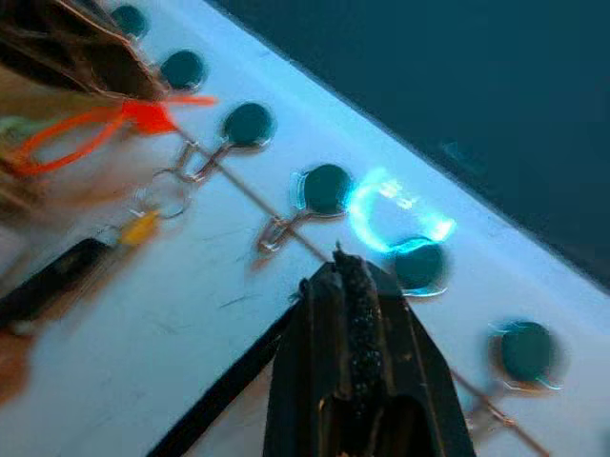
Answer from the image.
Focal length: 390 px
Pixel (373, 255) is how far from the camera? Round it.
The depth is 15 cm.
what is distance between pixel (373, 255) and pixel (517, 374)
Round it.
About 6 cm, straight-line.
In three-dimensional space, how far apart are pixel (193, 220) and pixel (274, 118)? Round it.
Just about 6 cm.
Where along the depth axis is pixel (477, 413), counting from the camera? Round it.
I'd say 12 cm.
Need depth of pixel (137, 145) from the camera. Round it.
I'd say 18 cm.
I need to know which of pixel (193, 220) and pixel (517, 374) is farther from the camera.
Pixel (193, 220) is further away.
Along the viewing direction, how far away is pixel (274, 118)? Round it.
That's 17 cm.
